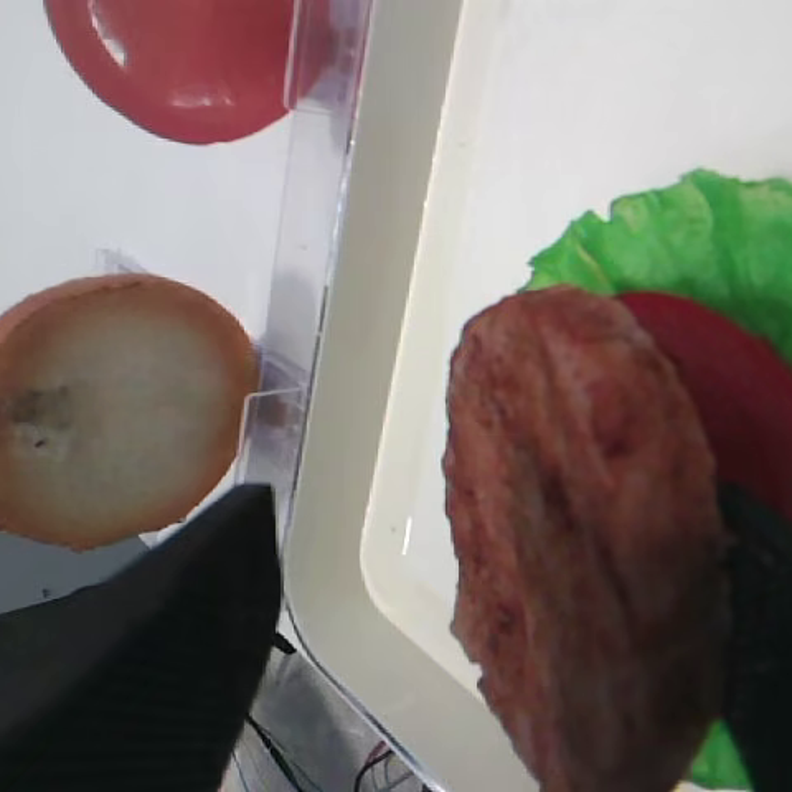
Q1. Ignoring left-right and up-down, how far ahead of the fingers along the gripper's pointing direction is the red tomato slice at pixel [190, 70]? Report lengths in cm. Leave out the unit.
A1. 13

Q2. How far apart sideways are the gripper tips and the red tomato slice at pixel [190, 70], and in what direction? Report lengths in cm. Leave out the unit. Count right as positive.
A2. -8

